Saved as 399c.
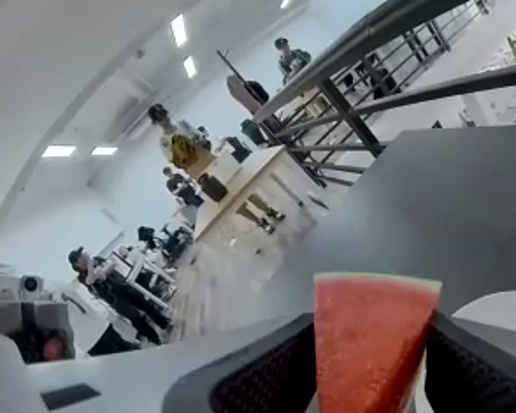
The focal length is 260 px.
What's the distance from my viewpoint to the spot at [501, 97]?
I'd say 2.37 m.
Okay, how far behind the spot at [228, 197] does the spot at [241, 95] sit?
By about 0.73 m.
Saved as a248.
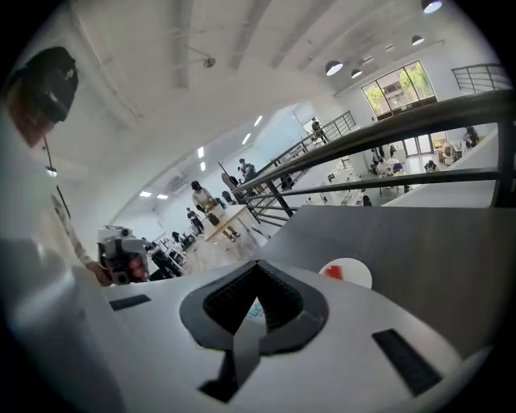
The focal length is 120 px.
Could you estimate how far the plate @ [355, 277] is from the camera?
Around 0.21 m.
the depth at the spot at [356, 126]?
It's roughly 3.97 m from the lens.
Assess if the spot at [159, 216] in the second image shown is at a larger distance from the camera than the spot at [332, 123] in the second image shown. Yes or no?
yes
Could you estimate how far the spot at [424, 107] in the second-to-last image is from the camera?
About 2.24 m from the camera.
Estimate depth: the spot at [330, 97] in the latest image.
3.65 m, roughly.
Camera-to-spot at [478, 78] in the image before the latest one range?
I'd estimate 0.34 m.
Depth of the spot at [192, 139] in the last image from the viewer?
Roughly 2.01 m.
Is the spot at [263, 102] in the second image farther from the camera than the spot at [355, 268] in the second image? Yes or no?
yes
